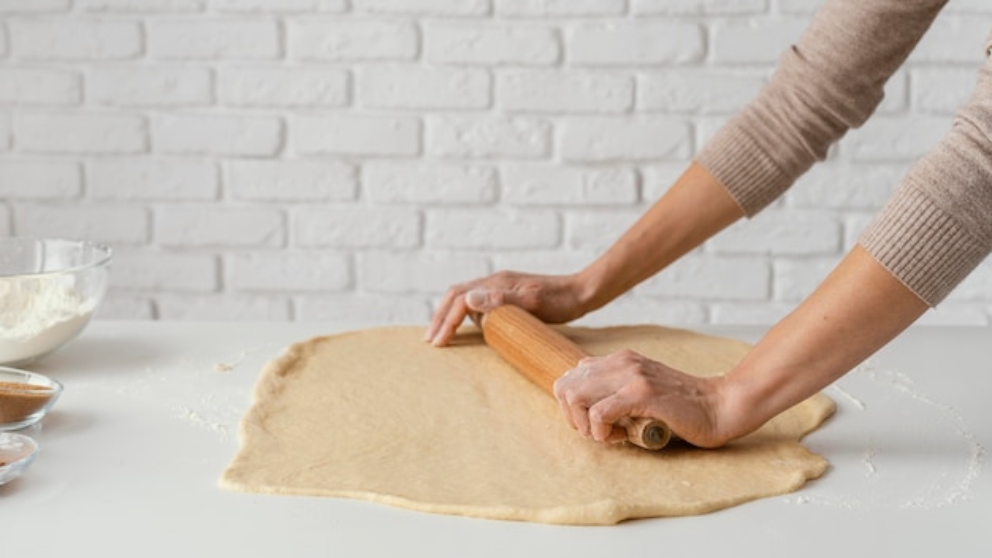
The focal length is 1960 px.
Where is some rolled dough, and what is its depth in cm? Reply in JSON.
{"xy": [496, 431], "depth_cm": 166.0}
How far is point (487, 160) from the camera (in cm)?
274.0
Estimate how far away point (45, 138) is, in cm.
277.1
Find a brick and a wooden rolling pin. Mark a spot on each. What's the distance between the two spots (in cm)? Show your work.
Brick: pixel (634, 43), depth ~ 268.6 cm
Wooden rolling pin: pixel (553, 362), depth ~ 175.0 cm
Difference across the image ~ 42.0 cm
Depth difference = 268.6 - 175.0 = 93.6 cm
Total distance = sqrt(difference across the image**2 + depth difference**2) = sqrt(42.0**2 + 93.6**2) = 102.6 cm
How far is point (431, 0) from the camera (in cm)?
269.3
